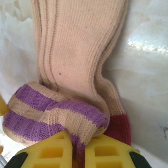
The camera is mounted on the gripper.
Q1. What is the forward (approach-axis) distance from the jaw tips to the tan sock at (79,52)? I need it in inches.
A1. 0.8 inches.

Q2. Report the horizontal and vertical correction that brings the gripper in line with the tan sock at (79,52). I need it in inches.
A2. 0.1 inches right; 2.1 inches up.

